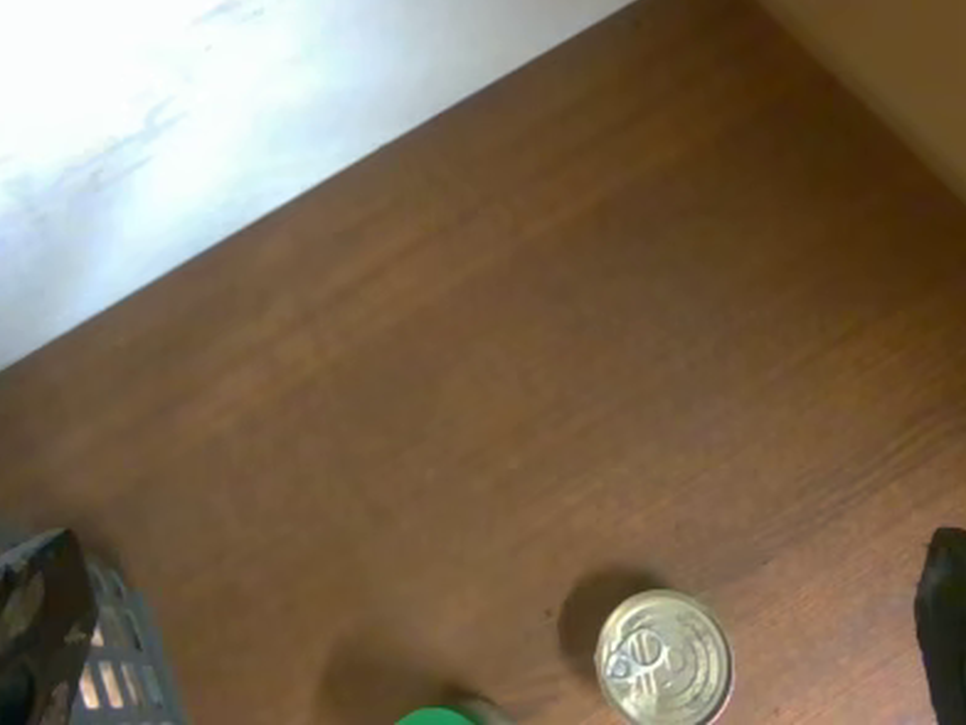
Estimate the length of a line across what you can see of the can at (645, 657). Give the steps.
Real span: about 7.3 cm
Endpoints: (597, 657), (730, 657)
Span in pixels = 730 - 597 = 133 px
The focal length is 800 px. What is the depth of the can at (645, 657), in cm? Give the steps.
Depth = focal length * real span / span in pixels = 800 * 7.3 / 133 = 43.9 cm
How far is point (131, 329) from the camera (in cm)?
63.3
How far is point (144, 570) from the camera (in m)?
0.548
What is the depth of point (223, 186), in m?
0.609
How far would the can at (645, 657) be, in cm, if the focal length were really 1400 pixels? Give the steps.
Depth = focal length * real span / span in pixels = 1400 * 7.3 / 133 = 76.8 cm
